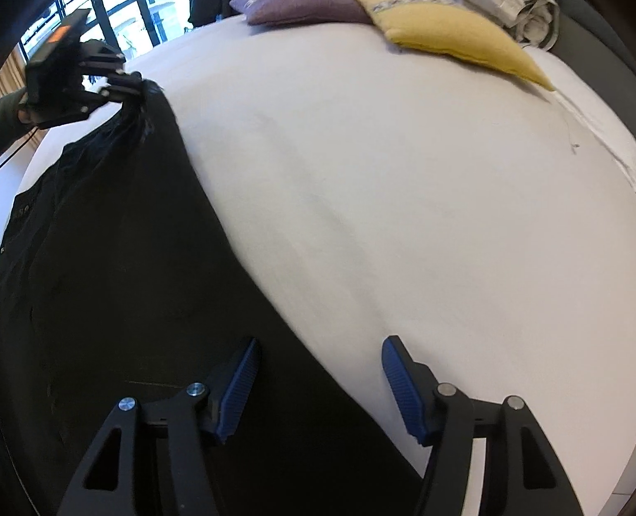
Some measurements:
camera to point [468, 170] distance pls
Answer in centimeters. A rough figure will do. 20 cm.
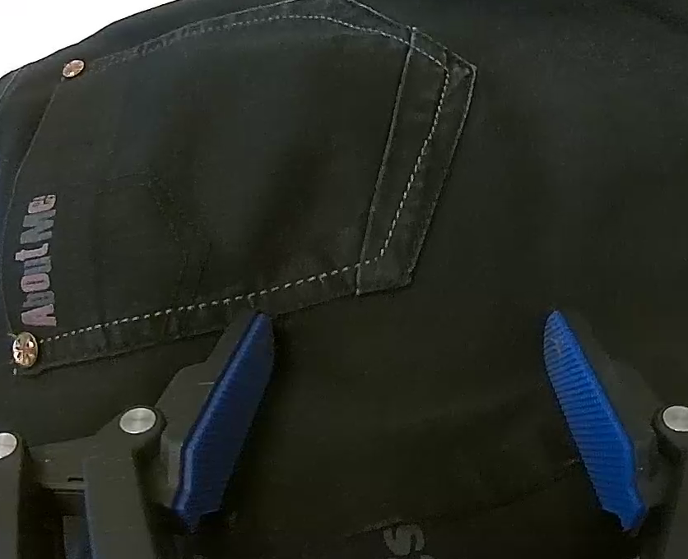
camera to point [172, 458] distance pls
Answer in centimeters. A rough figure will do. 8 cm.
